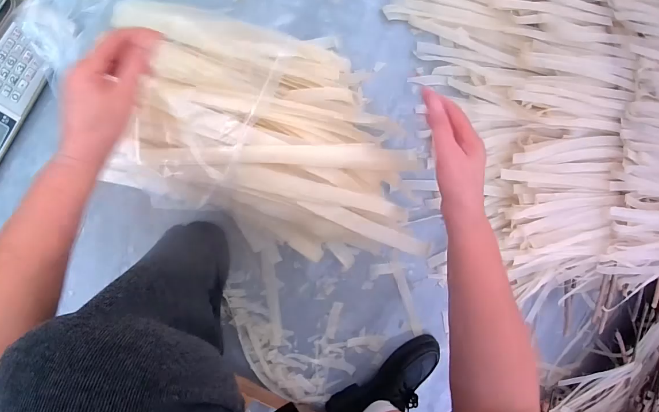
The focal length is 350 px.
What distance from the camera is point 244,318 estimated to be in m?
0.536

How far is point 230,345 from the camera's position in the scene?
537 mm

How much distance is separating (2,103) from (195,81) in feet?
1.092

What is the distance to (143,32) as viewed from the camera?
24.4 centimetres

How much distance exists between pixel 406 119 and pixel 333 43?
164 mm

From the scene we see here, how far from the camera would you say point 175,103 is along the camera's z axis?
1.055 ft

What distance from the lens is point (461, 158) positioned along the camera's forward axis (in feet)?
1.092

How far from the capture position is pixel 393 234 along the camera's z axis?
1.260ft

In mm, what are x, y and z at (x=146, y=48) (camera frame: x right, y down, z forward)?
(-145, -140, 249)

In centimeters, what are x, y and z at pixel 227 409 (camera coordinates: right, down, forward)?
(-5.5, 11.7, 17.1)

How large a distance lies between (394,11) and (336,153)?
297 millimetres

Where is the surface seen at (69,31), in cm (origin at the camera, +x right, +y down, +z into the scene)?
(-31.9, -25.0, 33.0)

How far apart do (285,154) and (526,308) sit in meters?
0.712

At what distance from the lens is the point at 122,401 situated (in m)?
0.133

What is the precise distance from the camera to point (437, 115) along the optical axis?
0.340 meters

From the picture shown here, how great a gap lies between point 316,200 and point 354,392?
0.431m

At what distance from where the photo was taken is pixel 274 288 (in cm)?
53.6
